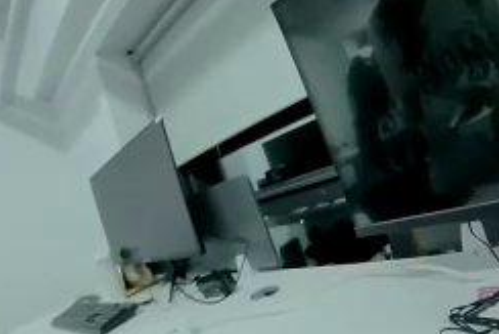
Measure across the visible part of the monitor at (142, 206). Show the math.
Physical size: about 34.6 cm
Endpoints: (125, 148), (159, 260)
Size in pixels = sqrt((159 - 125)^2 + (260 - 148)^2) = 117 px
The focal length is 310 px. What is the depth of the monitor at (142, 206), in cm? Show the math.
Distance = focal length * physical size / size in pixels = 310 * 34.6 / 117 = 91.7 cm
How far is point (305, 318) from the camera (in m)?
0.461
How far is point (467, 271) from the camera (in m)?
0.389
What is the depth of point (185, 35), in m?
1.108
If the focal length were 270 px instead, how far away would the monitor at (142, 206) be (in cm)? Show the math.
Distance = focal length * physical size / size in pixels = 270 * 34.6 / 117 = 79.8 cm
